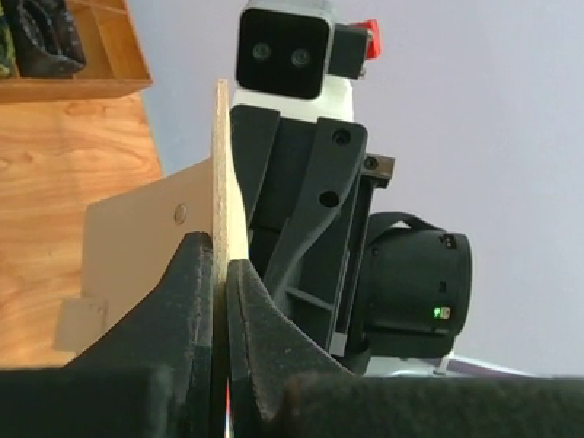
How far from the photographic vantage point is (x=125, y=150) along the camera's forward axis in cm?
71.6

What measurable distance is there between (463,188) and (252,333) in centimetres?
73.6

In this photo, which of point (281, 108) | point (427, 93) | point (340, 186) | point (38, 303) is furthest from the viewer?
point (427, 93)

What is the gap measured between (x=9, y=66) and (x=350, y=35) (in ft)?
0.96

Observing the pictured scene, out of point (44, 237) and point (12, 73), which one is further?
point (44, 237)

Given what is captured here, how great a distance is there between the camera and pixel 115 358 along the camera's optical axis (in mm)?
83

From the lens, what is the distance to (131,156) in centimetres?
72.9

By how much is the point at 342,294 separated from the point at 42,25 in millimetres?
399

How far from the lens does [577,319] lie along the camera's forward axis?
2.556ft

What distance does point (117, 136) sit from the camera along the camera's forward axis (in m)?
0.71

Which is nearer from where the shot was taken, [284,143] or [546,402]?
[546,402]

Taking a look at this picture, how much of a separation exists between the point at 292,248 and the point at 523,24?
0.66 meters

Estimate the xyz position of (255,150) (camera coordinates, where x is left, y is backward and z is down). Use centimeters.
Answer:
(1.6, -25.5, -2.8)

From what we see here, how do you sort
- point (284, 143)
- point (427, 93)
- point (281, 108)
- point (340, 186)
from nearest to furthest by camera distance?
point (340, 186) → point (284, 143) → point (281, 108) → point (427, 93)

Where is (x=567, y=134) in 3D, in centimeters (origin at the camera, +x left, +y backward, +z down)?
(-31.9, -76.4, -10.0)

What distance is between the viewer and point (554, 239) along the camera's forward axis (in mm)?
777

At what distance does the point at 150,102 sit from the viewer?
0.88 metres

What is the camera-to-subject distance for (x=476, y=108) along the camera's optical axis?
2.575ft

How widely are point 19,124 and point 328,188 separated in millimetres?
397

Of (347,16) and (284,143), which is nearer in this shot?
(284,143)

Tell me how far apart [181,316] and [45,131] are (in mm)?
530

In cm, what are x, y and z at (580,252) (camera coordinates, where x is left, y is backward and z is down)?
(-33.4, -77.2, 3.8)

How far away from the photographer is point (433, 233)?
1.136 feet
